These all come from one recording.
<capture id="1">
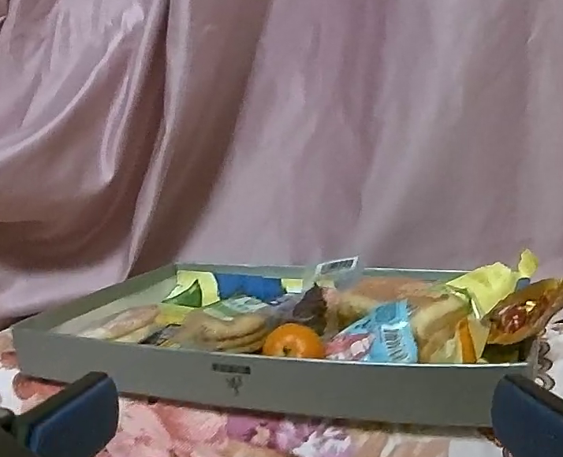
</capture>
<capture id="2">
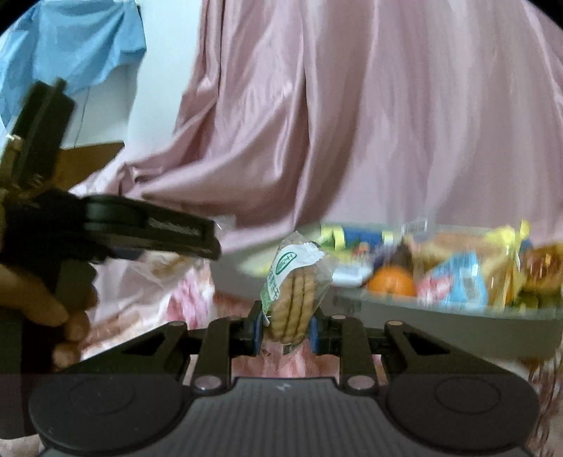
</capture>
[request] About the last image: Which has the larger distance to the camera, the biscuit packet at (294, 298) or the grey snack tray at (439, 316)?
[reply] grey snack tray
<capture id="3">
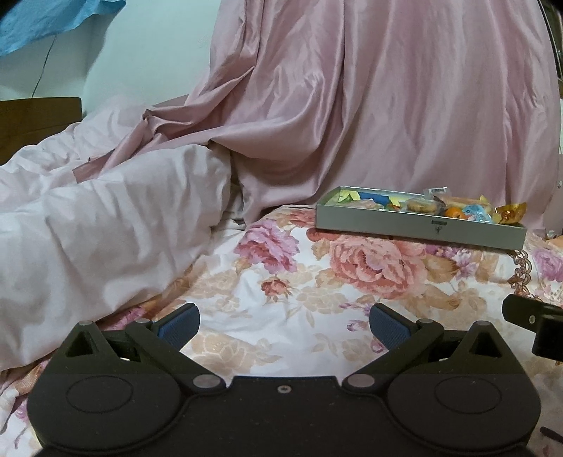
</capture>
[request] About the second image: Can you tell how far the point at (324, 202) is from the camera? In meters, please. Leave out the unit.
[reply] 0.522
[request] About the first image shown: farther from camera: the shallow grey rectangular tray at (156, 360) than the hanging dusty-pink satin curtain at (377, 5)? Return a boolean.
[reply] false
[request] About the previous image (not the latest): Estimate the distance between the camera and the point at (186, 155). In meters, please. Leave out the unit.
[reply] 0.547
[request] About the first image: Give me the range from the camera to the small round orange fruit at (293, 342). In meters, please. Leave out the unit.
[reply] 0.318
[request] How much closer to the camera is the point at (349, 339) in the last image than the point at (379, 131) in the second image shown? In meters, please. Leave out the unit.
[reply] 0.201
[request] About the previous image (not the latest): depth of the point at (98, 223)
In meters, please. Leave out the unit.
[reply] 0.120
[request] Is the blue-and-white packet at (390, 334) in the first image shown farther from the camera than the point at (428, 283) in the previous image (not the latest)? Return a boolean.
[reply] true
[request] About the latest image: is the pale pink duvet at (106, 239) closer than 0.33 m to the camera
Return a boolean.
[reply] true
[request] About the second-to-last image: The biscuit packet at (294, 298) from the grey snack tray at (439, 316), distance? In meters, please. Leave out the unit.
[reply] 0.101
